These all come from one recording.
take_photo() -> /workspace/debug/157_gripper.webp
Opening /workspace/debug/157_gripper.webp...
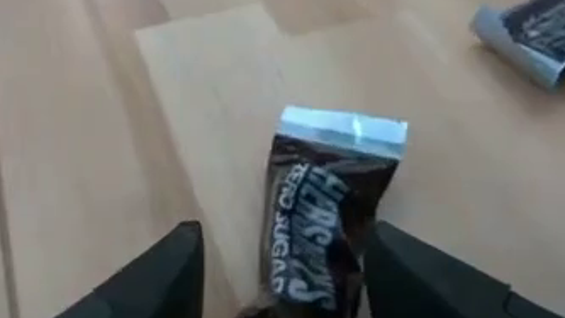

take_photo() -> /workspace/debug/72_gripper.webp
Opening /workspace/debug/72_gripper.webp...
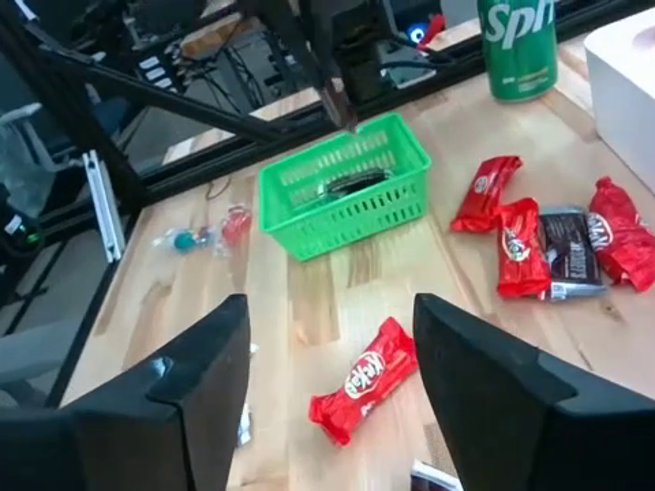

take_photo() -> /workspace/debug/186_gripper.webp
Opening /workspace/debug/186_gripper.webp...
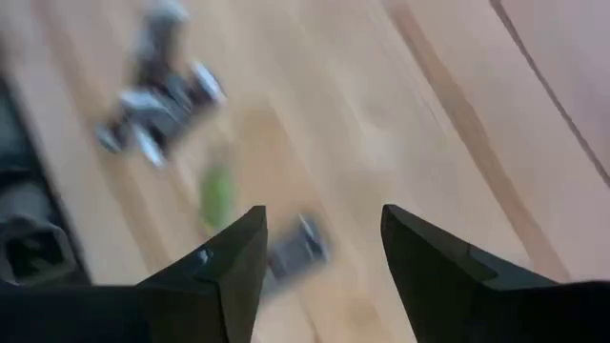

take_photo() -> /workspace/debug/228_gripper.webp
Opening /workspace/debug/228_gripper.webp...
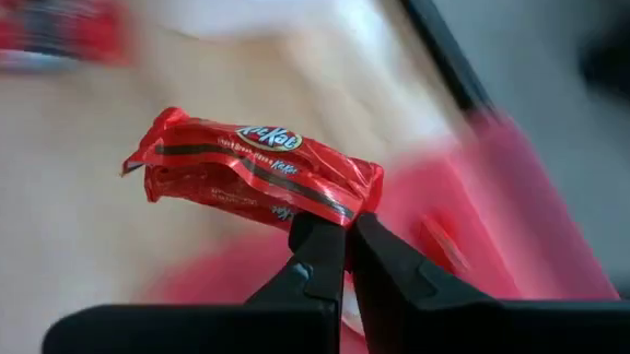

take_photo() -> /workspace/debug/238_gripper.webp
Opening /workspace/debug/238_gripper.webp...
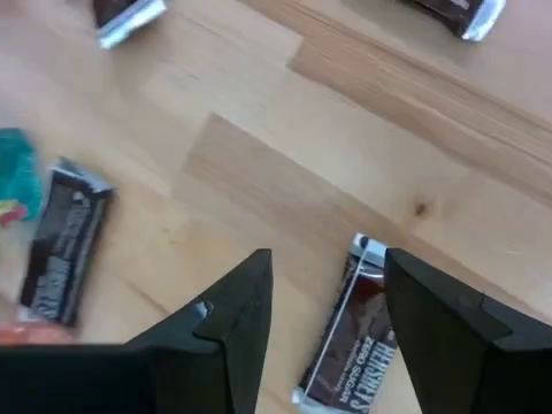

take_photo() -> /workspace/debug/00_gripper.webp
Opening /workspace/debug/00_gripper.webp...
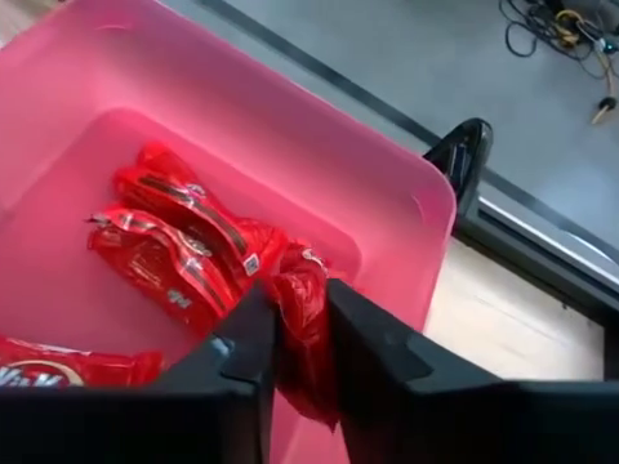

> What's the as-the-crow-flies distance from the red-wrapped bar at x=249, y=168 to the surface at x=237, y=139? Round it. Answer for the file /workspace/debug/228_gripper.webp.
0.01 meters.
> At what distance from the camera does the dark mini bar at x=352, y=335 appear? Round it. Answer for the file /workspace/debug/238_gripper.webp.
0.15 meters.
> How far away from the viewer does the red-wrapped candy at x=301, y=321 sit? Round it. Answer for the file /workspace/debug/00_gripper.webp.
0.09 meters.
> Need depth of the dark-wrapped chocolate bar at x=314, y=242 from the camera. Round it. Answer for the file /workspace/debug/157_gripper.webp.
0.11 meters.
